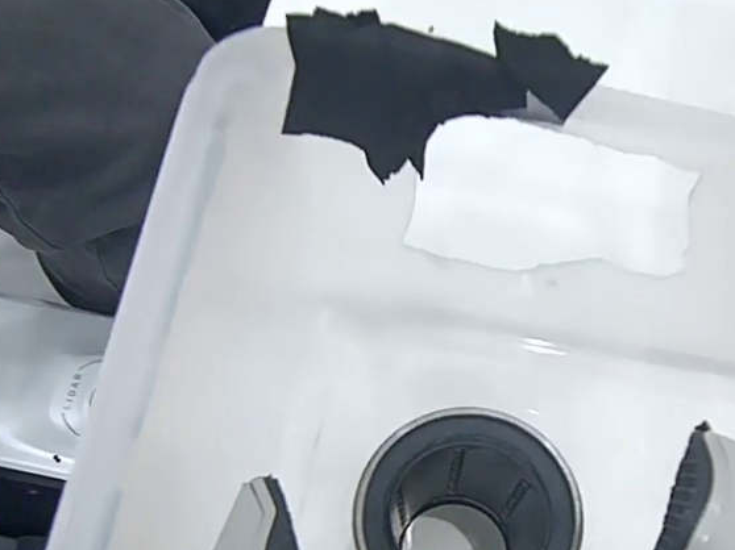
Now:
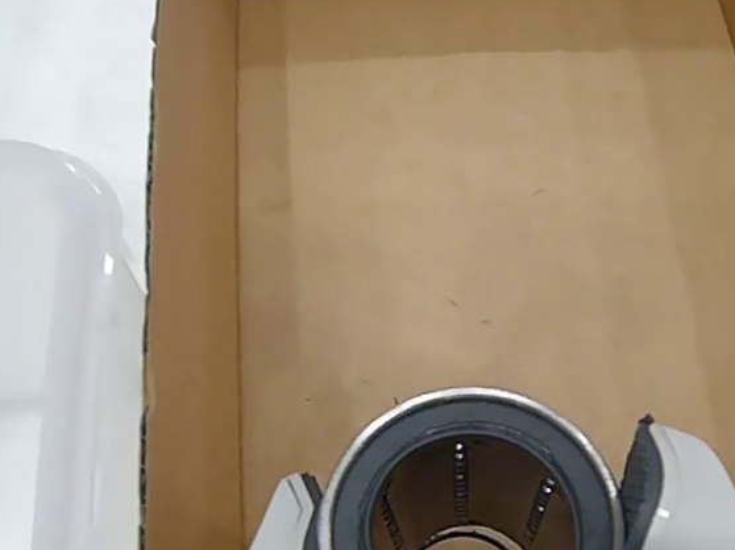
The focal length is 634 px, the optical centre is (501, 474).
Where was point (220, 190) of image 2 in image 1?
out of view
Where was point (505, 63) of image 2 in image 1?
out of view
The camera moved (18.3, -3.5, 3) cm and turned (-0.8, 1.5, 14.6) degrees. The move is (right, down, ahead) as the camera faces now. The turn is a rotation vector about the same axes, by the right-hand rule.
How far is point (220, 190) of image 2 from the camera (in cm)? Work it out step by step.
Same point in image 1: out of view, so can't triangulate
Estimated depth ≈ 20.4 cm
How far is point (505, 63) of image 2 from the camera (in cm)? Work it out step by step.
Same point in image 1: out of view, so can't triangulate
Estimated depth ≈ 24.7 cm
